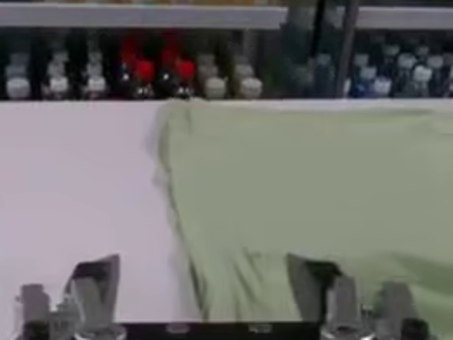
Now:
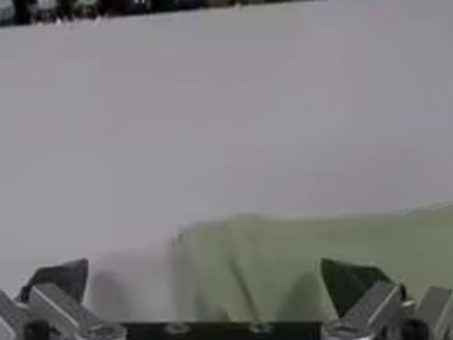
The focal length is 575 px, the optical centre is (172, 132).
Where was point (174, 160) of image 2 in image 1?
[129, 215]
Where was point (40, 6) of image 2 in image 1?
[53, 88]
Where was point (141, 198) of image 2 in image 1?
[96, 242]
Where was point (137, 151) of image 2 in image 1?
[101, 206]
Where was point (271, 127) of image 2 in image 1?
[215, 197]
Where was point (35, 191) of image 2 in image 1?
[12, 229]
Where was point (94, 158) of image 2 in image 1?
[65, 209]
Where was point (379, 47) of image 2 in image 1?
[321, 141]
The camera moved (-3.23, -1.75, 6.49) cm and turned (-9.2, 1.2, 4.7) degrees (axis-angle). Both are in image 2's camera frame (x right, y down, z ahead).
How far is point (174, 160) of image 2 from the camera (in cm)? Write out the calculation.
In image 1: (129, 215)
Lens distortion: small
With the camera's turn undone = (129, 215) rotated by (9.2, -1.2, -4.7) degrees = (120, 126)
Disparity in x = 120 - 174 = -54 px
Pixels from centre = 120 - 172 = -52 px
Depth = (focal length * move right - pixels from centre * move ahead) / disparity = (575 * (-3.23) - (-52) * 6.49) / (-54) = (-1857.25 - (-337.48)) / (-54) = -1519.77 / (-54) = 28.1 cm
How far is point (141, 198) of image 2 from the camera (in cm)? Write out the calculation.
In image 1: (96, 242)
Lens distortion: small
With the camera's turn undone = (96, 242) rotated by (9.2, -1.2, -4.7) degrees = (91, 155)
Disparity in x = 91 - 141 = -50 px
Pixels from centre = 91 - 172 = -81 px
Depth = (focal length * move right - pixels from centre * move ahead) / disparity = (575 * (-3.23) - (-81) * 6.49) / (-50) = (-1857.25 - (-525.69)) / (-50) = -1331.56 / (-50) = 26.6 cm
